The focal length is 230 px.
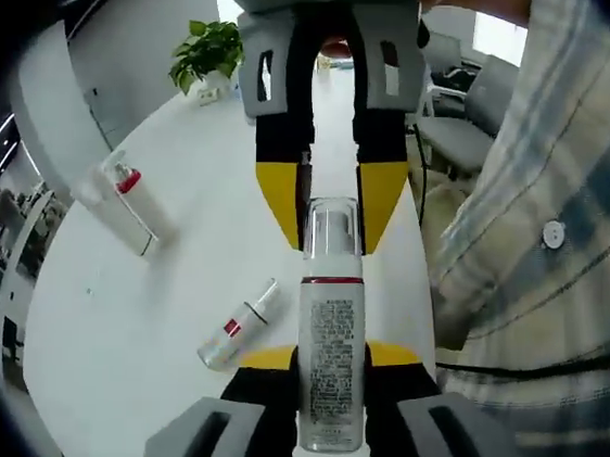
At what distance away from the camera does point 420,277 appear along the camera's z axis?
0.791ft

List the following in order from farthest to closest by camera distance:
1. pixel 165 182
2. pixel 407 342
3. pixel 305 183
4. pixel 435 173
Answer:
pixel 435 173, pixel 165 182, pixel 407 342, pixel 305 183

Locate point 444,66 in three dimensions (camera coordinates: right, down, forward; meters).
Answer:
(0.916, -1.148, 1.069)

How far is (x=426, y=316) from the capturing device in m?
0.212

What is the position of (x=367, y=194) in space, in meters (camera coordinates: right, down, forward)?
(0.026, -0.014, 0.094)

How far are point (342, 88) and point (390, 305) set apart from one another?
688 mm

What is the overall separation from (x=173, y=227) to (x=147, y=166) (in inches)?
13.26

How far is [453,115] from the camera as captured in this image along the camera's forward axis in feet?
3.414

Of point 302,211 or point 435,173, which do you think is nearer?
point 302,211

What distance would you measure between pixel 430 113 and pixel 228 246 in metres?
1.297

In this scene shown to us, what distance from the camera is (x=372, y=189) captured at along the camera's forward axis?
0.304 ft

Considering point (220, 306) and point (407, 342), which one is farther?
point (220, 306)

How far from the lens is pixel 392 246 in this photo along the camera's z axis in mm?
272

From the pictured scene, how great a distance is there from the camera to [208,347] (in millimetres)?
199

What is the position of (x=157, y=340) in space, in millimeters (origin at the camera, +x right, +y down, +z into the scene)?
(-201, 143, 233)

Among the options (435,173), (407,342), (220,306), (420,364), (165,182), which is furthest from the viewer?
(435,173)

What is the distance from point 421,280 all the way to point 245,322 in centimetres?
20.1

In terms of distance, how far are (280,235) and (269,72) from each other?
0.774 ft

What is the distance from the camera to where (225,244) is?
311 mm

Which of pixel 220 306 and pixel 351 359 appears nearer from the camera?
pixel 351 359

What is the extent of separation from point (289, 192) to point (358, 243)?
3.9 centimetres

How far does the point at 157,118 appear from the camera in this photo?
83.5 cm

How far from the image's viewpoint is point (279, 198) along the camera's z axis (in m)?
0.106
